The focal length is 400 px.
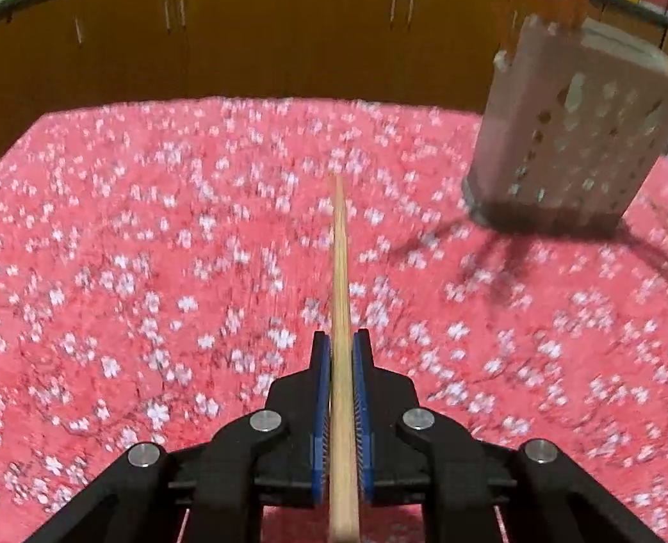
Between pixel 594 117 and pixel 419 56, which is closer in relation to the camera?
pixel 594 117

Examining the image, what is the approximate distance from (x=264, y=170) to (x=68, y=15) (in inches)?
55.68

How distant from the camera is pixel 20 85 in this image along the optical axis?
43.47 inches

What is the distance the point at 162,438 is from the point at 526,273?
0.738ft

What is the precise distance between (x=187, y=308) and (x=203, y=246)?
1.82 inches

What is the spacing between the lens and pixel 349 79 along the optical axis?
1.27 meters

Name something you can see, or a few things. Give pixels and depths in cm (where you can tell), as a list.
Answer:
- wooden chopstick (339, 263)
- bench (22, 314): 18.9 cm
- perforated utensil holder (567, 141): 20.0 cm

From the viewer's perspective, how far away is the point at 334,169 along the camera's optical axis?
29.0 centimetres

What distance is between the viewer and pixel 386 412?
78mm

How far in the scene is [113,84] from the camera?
3.957 ft

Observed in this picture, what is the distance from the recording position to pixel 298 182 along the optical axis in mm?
278

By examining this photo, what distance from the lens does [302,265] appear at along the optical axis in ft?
0.75

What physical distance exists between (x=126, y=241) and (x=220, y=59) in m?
1.22

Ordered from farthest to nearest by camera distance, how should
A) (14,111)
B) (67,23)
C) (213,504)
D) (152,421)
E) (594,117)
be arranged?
(14,111)
(67,23)
(594,117)
(152,421)
(213,504)

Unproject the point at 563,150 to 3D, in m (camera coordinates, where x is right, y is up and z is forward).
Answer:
(0.141, 0.072, 0.204)

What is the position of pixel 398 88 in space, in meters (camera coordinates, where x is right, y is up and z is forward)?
(0.232, 0.655, 1.302)

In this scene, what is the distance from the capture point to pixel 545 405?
0.567 feet

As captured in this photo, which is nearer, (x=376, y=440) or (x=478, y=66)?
(x=376, y=440)
